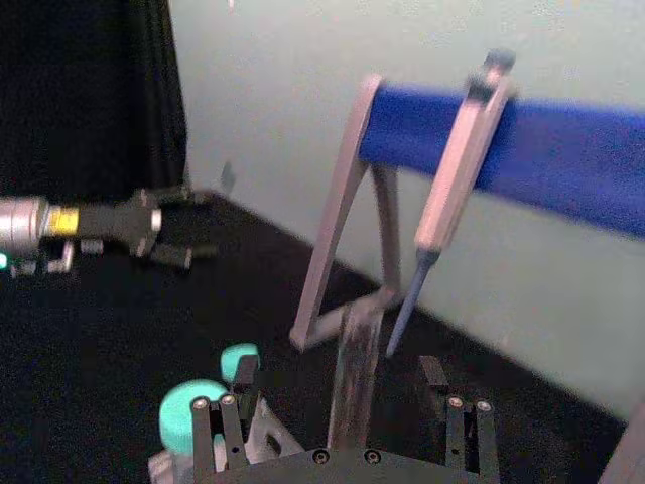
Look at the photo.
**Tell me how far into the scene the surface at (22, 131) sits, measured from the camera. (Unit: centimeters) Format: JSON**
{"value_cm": 79.4}

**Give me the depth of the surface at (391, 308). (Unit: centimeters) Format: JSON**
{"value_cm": 50.4}

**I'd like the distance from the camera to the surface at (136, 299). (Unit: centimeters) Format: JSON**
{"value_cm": 50.1}

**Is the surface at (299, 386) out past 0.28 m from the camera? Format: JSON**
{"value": true}

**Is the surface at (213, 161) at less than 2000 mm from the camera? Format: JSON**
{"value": true}

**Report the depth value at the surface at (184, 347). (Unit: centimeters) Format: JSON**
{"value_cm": 42.3}

